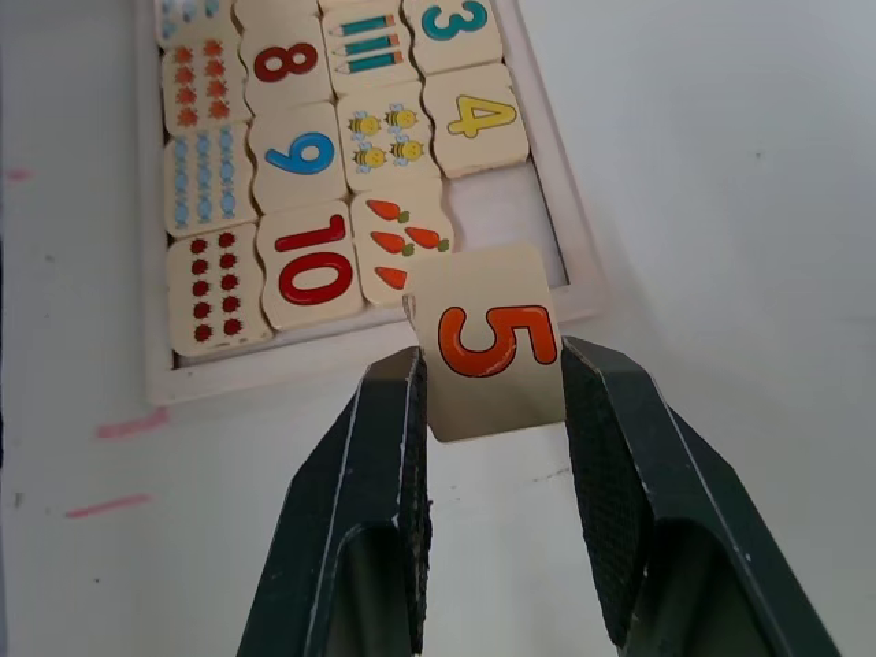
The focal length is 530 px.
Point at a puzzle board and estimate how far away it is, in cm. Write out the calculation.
Location: (372, 137)
Edges: (142, 202), (577, 187)
Span in the image = √((577 - 142)² + (202 - 187)²) = 435 px
Physical span ≈ 13.5 cm
Depth = focal length × physical span / span in the image = 530 × 13.5 / 435 = 16.4 cm
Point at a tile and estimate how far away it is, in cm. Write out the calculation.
Location: (305, 245)
Edges: (267, 273), (355, 258)
Span in the image = √((355 - 267)² + (273 - 258)²) = 89 px
Physical span ≈ 2.6 cm
Depth = focal length × physical span / span in the image = 530 × 2.6 / 89 = 15.5 cm
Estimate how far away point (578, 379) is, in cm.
8.9
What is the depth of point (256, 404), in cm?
14.8
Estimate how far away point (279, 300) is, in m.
0.151
